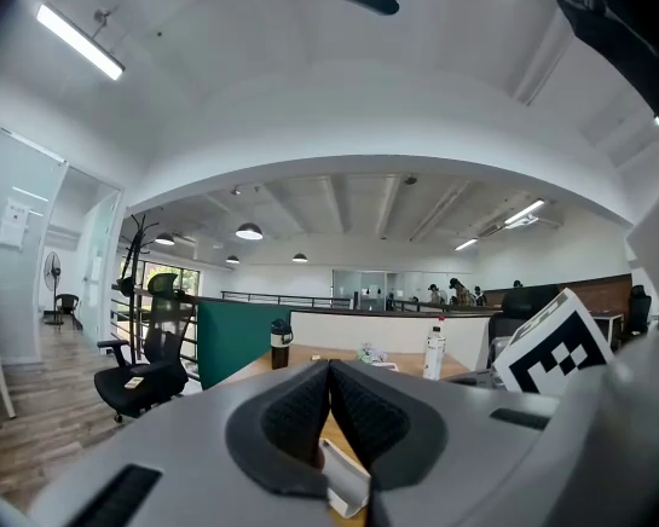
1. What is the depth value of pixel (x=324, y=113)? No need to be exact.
About 137 centimetres.
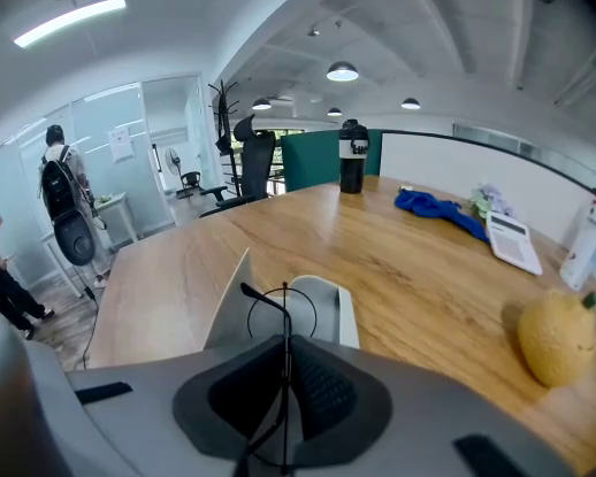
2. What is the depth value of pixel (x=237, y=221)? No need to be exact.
About 36 centimetres.
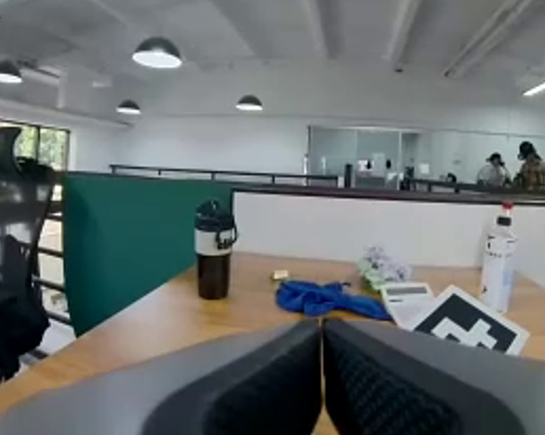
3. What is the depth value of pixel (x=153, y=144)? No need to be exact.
About 591 centimetres.
